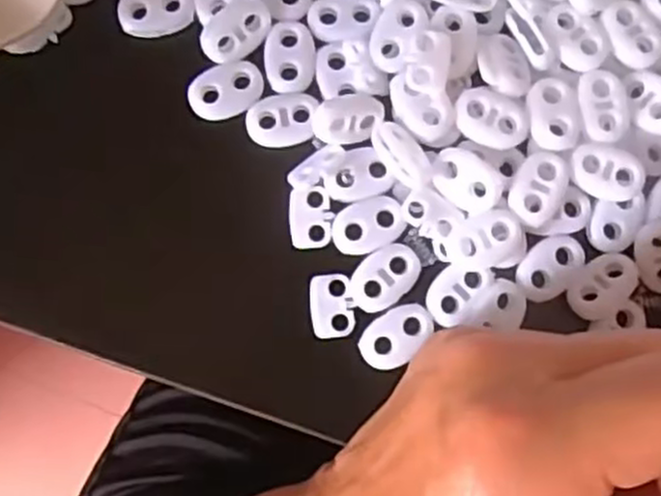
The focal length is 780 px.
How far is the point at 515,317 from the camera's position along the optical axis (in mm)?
229

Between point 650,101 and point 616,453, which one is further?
point 650,101

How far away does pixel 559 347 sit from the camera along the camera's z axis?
17.6 cm

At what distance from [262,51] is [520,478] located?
147 millimetres

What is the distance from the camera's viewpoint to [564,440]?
0.149 meters

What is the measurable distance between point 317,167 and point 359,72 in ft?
0.102

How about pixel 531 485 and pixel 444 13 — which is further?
pixel 444 13

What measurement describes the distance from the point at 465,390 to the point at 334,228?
8.0 cm

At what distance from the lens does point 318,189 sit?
232 millimetres

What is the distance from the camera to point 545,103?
22.7 cm

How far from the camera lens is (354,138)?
231mm

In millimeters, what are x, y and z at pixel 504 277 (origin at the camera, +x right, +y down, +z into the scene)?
(52, 9, 230)

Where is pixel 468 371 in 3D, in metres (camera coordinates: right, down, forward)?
(0.030, 0.027, 0.169)

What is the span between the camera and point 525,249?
23.0 centimetres

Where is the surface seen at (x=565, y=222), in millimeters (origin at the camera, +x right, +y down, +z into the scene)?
(71, -8, 231)

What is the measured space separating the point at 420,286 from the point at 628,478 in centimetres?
9.2

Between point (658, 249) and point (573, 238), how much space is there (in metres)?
0.025

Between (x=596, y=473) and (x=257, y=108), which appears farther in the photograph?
(x=257, y=108)

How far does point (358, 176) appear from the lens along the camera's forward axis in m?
0.231

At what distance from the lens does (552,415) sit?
0.152 metres

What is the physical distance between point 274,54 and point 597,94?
0.097m
